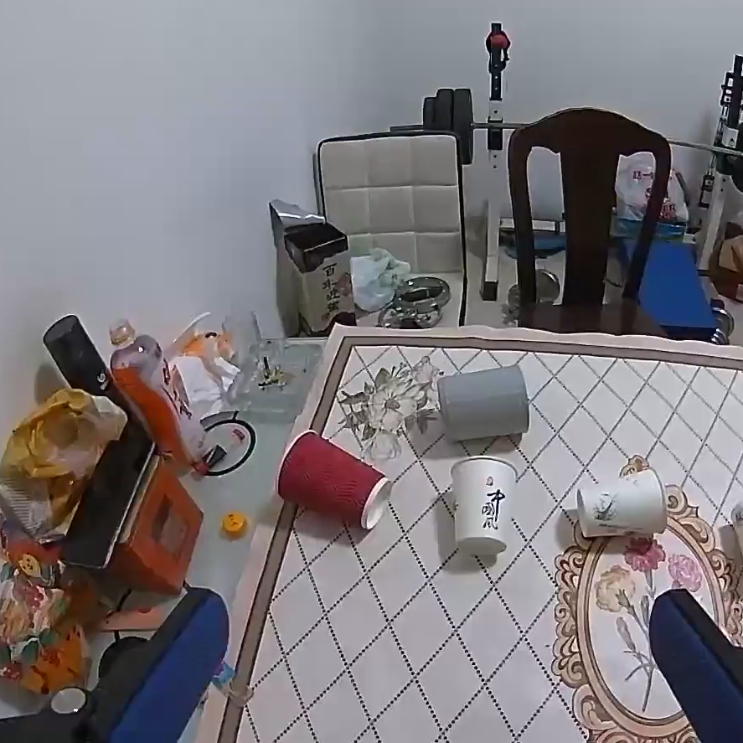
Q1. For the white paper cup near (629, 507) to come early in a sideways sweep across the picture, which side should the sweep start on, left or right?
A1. Right

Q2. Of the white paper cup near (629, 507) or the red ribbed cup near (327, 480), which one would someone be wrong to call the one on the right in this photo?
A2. The red ribbed cup

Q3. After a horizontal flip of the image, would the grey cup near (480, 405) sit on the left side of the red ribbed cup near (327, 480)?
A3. Yes

